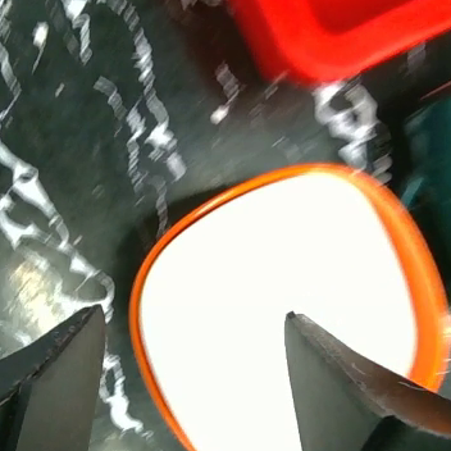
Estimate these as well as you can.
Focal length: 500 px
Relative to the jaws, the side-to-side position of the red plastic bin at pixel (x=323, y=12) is six centimetres to the right.
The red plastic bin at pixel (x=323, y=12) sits twenty-four centimetres from the camera.
